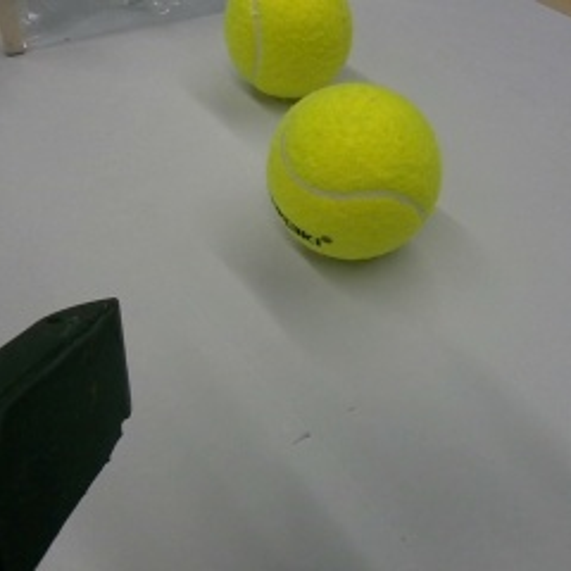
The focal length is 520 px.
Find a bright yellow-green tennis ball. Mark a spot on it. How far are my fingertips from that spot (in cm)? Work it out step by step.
Where the fingertips would meet: at (373, 315), depth ~ 11.2 cm
Bright yellow-green tennis ball: at (286, 34), depth ~ 24.2 cm
Ahead = object depth - fingertip depth = 24.2 - 11.2 = 13.0 cm
Right of the fingertips ~ -3.0 cm
Down from the fingertips ~ -12.4 cm
Total distance = sqrt(ahead**2 + right**2 + down**2) = sqrt(13.0**2 + (-3.0)**2 + (-12.4)**2) = 18.2 cm
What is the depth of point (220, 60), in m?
0.309
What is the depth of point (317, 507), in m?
0.152
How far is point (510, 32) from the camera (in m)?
0.373
